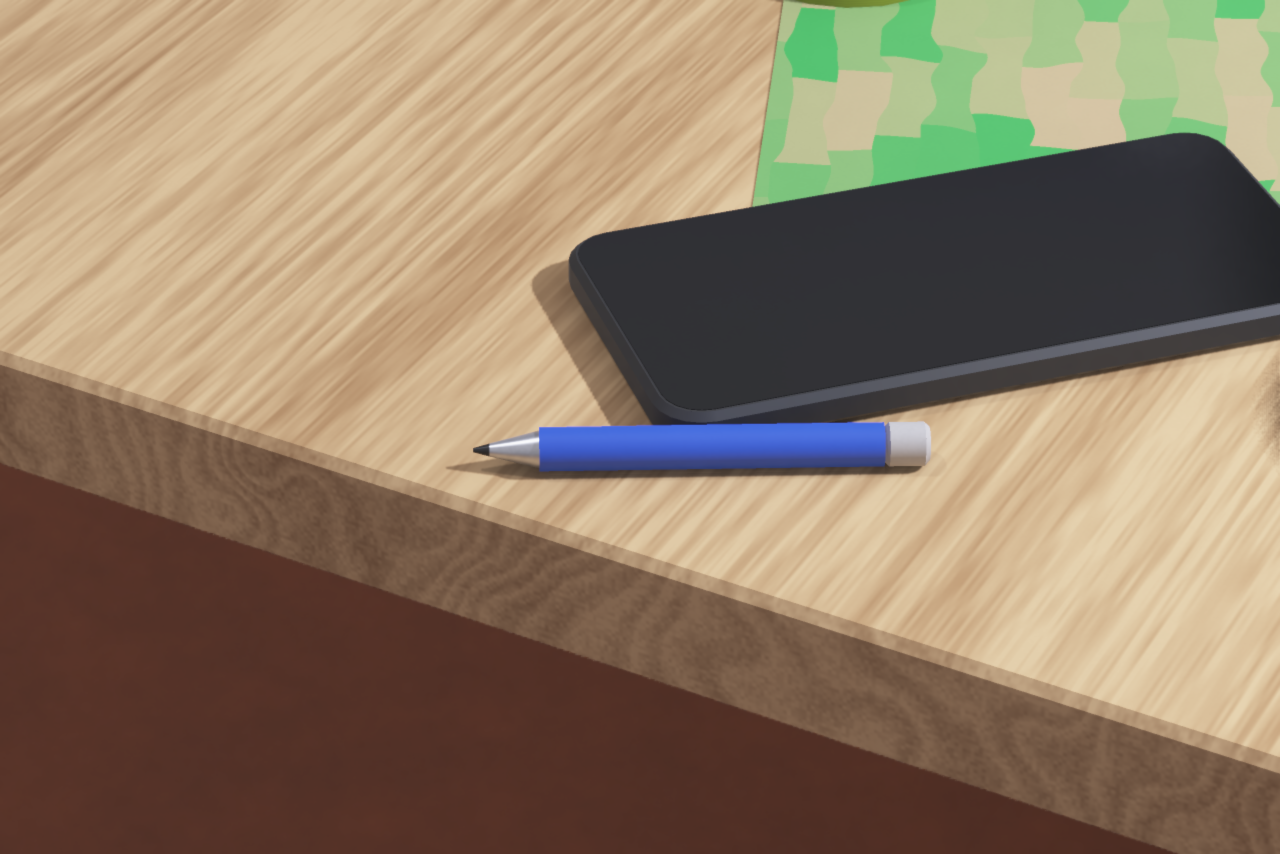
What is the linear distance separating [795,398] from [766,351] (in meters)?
0.017

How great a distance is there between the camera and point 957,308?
803mm

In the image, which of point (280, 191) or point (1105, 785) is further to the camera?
point (280, 191)

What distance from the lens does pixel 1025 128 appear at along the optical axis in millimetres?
879

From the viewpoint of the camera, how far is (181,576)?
2.020m

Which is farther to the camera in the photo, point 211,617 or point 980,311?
point 211,617

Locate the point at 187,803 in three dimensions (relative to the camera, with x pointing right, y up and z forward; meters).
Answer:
(-0.216, -0.180, 1.871)

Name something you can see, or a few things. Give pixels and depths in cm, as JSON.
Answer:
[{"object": "pen", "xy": [717, 446], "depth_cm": 76.5}]

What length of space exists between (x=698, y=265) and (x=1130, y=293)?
0.294ft

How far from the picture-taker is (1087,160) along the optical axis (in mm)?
852

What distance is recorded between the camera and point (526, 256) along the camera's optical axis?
32.89 inches

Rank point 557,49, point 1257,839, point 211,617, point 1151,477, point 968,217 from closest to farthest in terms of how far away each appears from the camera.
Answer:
1. point 1257,839
2. point 1151,477
3. point 968,217
4. point 557,49
5. point 211,617

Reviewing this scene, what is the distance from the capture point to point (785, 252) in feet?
2.691

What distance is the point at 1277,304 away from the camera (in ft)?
2.639

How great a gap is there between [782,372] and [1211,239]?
0.105 metres

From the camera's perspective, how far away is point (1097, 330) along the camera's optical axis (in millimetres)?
796

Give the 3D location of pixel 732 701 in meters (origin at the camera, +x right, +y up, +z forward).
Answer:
(0.018, -0.053, 0.753)

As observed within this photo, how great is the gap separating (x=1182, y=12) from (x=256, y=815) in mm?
1029
